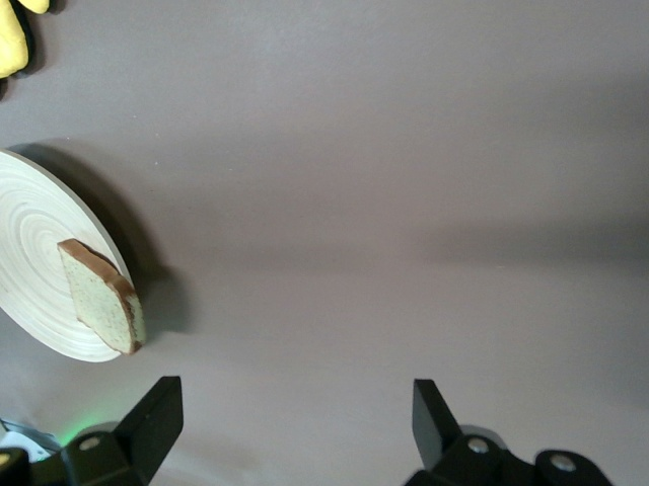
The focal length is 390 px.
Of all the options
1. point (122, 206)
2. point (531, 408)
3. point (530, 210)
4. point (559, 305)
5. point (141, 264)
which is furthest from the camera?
point (141, 264)

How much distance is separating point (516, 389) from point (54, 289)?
58.5cm

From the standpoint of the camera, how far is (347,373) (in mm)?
431

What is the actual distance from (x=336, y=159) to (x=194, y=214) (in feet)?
0.559

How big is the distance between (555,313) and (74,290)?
0.522m

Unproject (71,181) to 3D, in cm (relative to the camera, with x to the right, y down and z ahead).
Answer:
(-29.6, -7.3, 45.0)

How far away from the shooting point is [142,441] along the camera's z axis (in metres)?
0.117

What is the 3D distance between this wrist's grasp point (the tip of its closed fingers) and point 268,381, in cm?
34.5

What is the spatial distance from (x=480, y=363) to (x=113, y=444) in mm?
332

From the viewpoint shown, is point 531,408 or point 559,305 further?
point 531,408

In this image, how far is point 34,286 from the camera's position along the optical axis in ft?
1.782

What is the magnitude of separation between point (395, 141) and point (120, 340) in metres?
0.373

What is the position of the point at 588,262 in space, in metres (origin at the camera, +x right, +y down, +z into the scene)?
(0.196, 0.014, 0.292)

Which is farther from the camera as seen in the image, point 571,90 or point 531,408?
point 531,408

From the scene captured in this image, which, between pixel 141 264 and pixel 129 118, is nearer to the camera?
pixel 129 118

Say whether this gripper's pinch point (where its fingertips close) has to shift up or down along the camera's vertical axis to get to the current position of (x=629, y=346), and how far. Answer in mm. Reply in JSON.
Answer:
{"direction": "down", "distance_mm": 22}

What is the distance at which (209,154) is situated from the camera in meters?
0.368

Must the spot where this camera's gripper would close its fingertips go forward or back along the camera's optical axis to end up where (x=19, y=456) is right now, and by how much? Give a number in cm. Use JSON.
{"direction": "back", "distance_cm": 6.2}

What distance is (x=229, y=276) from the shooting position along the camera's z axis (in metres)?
0.428

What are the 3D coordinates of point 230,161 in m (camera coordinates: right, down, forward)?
(-0.089, -0.077, 0.363)

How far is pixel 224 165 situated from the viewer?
1.204ft

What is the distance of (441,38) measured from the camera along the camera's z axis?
0.860 feet

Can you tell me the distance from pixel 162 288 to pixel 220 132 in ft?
0.733

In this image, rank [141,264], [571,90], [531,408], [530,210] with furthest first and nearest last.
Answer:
[141,264] → [531,408] → [530,210] → [571,90]

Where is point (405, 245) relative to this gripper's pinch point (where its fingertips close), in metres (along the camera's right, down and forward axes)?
(0.078, -0.059, 0.175)

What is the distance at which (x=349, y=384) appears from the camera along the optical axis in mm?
437

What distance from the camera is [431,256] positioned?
13.18 inches
